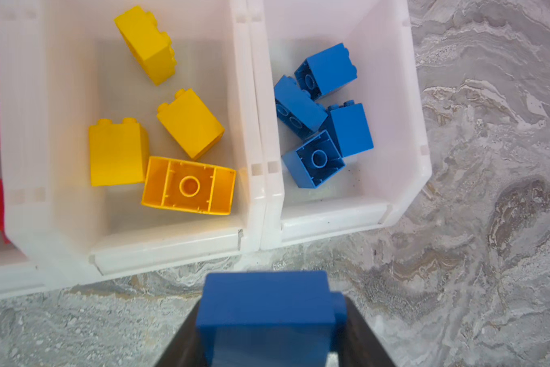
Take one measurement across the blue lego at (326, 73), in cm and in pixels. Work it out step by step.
True size ≈ 3.2 cm
Edges: (316, 54), (335, 89)
Size in pixels = sqrt((335 - 316)^2 + (89 - 54)^2) = 40 px
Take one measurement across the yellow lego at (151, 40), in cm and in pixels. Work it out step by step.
True size ≈ 2.6 cm
Edges: (133, 54), (165, 32)
Size in pixels = sqrt((165 - 133)^2 + (54 - 32)^2) = 39 px
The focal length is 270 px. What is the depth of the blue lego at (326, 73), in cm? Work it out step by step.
Distance from the camera = focal length * true size / size in pixels = 270 * 3.2 / 40 = 21.6 cm
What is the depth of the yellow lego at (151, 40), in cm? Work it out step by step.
Distance from the camera = focal length * true size / size in pixels = 270 * 2.6 / 39 = 18.0 cm
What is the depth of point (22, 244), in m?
0.14
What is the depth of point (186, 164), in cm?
18.8
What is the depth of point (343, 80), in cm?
23.3
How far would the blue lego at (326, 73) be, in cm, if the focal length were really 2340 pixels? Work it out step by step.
Distance from the camera = focal length * true size / size in pixels = 2340 * 3.2 / 40 = 187.2 cm
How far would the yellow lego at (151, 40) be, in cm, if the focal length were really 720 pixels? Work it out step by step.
Distance from the camera = focal length * true size / size in pixels = 720 * 2.6 / 39 = 48.0 cm
